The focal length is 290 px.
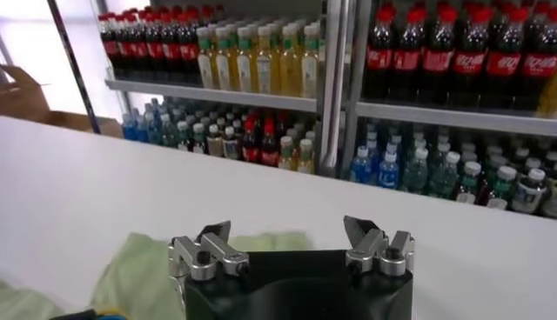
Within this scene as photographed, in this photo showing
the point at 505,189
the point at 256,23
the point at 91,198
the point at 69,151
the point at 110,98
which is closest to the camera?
the point at 91,198

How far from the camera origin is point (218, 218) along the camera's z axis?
0.982 ft

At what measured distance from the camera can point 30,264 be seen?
0.25 metres

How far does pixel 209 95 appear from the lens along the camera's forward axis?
0.98 meters

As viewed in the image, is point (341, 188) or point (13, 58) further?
point (13, 58)

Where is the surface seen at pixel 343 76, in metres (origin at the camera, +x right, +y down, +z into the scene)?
(0.154, -0.218, 0.720)

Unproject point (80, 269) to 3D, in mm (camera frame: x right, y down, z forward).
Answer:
(-174, 92, 248)

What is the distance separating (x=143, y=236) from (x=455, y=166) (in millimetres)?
804

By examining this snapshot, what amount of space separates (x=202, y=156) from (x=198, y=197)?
10.0cm

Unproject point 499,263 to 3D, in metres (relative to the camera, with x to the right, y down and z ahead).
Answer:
(0.184, 0.084, 0.242)

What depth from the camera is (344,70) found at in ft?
2.35

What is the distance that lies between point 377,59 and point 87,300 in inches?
30.10

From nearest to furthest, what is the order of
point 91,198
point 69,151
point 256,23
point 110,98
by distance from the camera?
1. point 91,198
2. point 69,151
3. point 256,23
4. point 110,98

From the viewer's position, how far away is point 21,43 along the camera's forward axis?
226.0 cm

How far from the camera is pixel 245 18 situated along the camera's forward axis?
110.1 centimetres

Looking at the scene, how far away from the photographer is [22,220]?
0.30 m

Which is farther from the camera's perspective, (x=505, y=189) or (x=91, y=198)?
(x=505, y=189)

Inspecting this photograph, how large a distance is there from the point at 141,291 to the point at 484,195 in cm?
88.4

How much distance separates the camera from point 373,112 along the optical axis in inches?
31.38

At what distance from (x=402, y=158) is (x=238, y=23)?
2.268 ft

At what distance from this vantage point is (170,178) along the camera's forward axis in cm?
36.8

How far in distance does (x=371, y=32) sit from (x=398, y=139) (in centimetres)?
35.7

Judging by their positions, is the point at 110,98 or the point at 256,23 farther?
the point at 110,98
